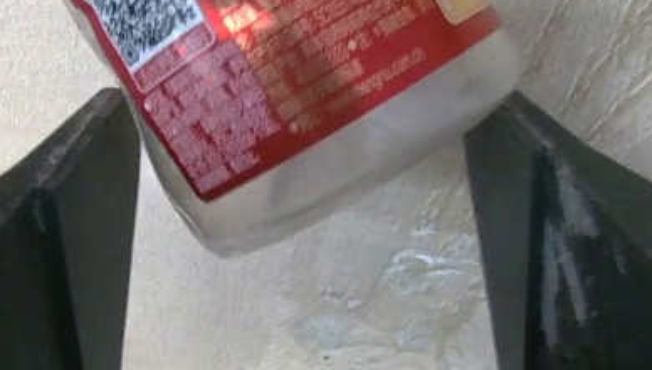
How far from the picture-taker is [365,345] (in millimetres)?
164

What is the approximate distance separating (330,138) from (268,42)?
0.016 meters

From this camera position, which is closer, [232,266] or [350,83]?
[350,83]

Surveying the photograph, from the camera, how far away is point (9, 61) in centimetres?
18.8

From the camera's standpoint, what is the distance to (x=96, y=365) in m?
0.106

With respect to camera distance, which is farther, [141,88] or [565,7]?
[565,7]

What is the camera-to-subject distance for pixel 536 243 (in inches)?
3.89

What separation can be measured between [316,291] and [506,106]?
0.225ft

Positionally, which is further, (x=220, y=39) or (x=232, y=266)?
(x=232, y=266)

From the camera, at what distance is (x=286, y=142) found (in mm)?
103

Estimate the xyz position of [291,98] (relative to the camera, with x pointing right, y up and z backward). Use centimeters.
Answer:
(-0.5, 1.2, -10.2)

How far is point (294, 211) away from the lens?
106mm

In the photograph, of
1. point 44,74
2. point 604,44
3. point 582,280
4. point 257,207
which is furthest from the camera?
point 44,74

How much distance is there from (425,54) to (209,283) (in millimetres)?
92

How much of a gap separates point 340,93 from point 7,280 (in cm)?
4.9

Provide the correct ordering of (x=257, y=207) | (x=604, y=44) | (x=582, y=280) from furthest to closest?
(x=604, y=44)
(x=257, y=207)
(x=582, y=280)

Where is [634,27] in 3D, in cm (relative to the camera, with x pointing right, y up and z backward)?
(5.9, 3.0, -14.5)

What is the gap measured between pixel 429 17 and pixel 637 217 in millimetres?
41

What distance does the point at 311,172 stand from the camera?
0.342 ft

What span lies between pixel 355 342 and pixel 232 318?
1.20 inches

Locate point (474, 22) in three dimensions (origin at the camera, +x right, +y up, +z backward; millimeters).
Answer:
(21, 23, -109)

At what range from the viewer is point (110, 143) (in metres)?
0.119

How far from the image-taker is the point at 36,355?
0.090m
